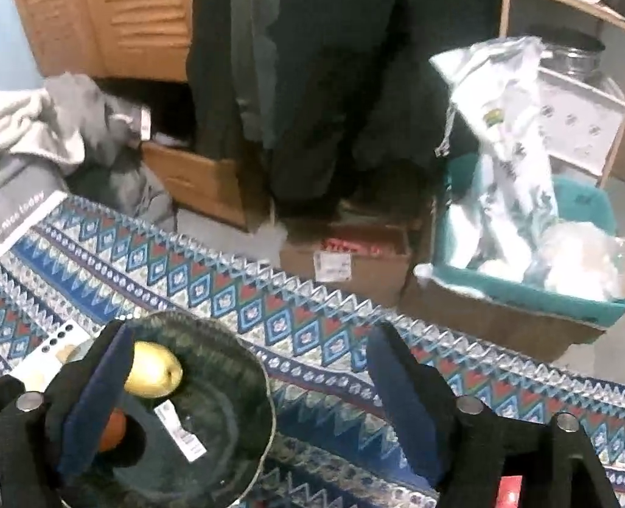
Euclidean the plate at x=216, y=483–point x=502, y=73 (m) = 0.615
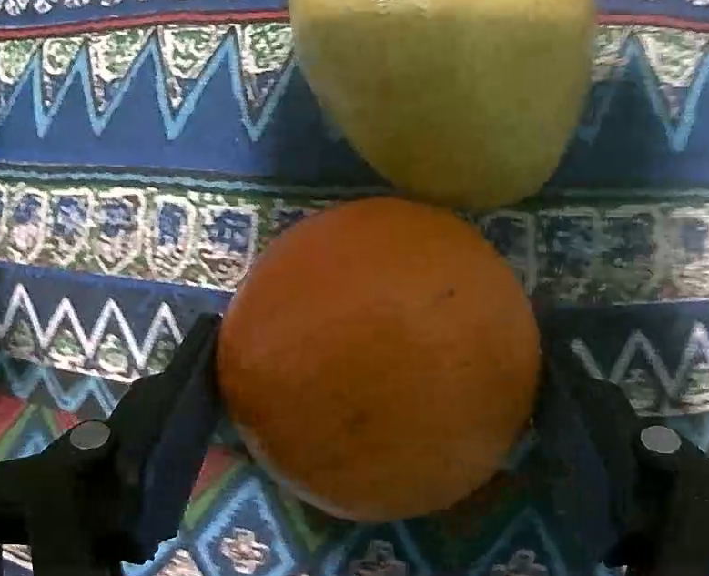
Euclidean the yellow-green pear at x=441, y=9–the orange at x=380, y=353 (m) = 0.058
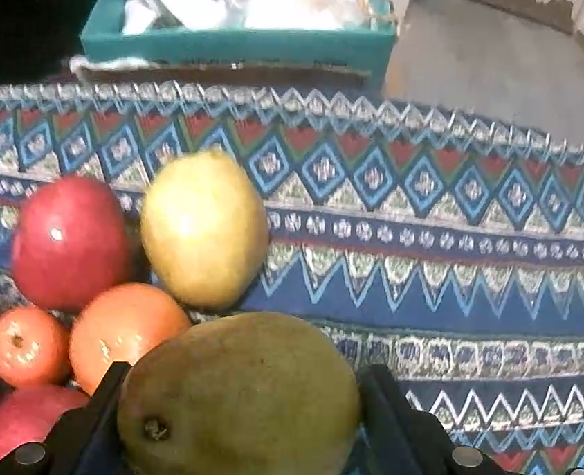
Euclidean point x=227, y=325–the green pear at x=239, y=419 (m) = 0.026
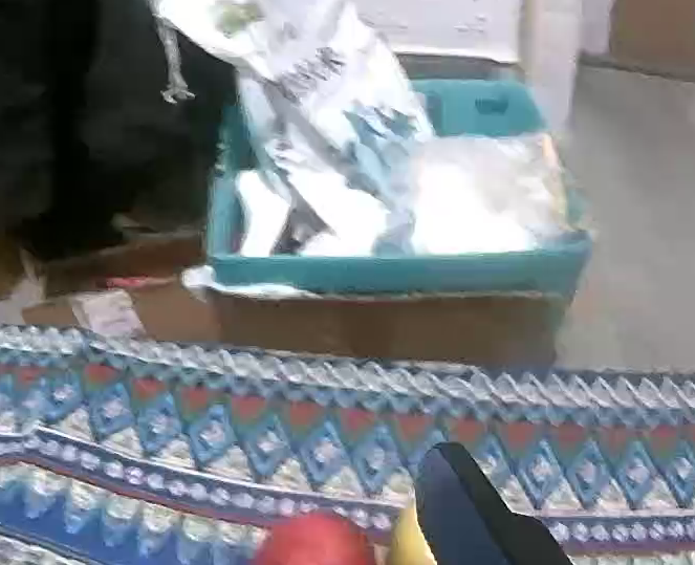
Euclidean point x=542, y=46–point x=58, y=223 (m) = 0.873
